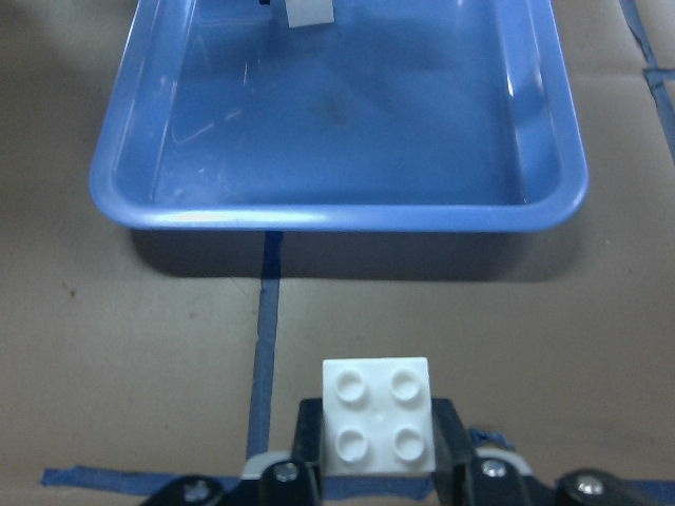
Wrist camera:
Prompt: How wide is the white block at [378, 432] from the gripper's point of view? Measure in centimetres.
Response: 3 cm

